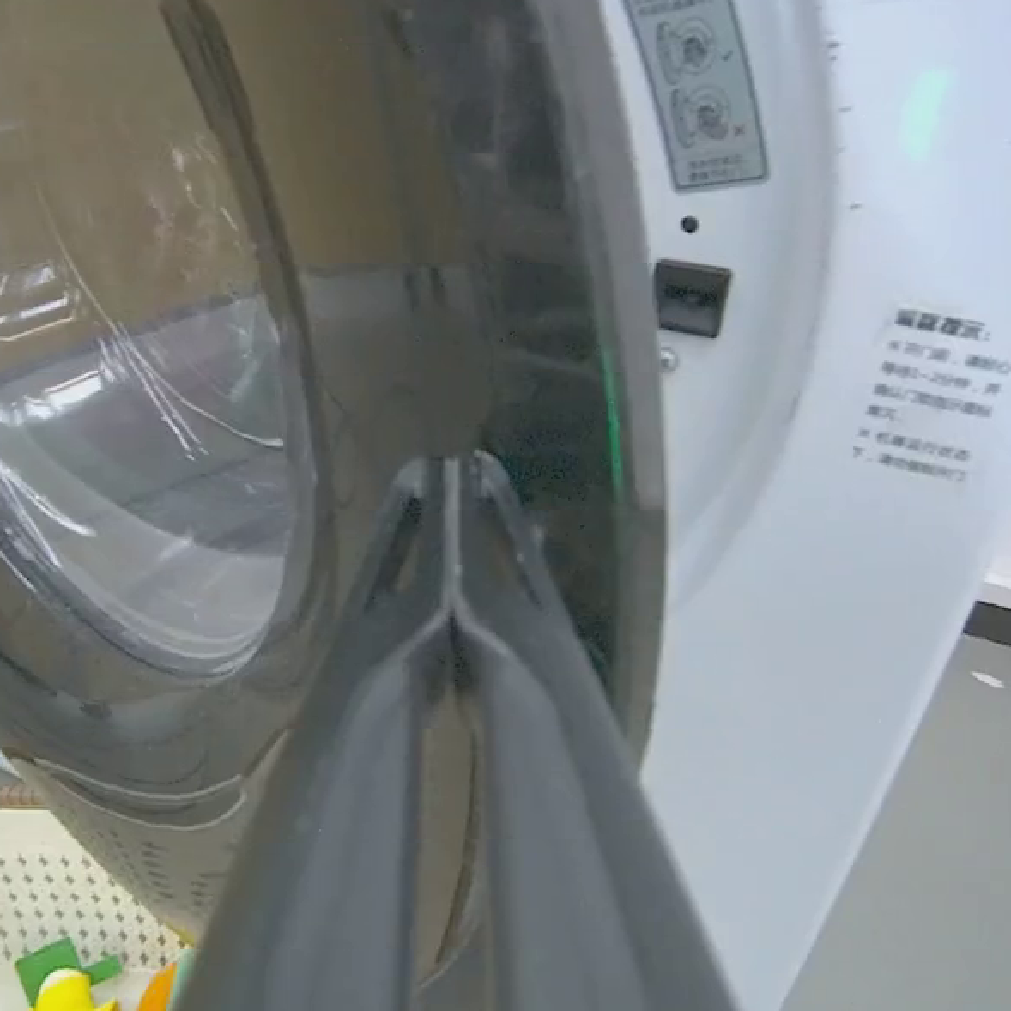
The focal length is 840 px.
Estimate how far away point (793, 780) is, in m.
0.312
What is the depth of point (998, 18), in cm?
18.1
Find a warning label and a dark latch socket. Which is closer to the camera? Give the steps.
Warning label: at (677, 30), depth ~ 22.4 cm
Dark latch socket: at (694, 299), depth ~ 25.7 cm
Comparison: 22.4 < 25.7
Closer to the camera: warning label
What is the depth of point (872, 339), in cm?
22.4
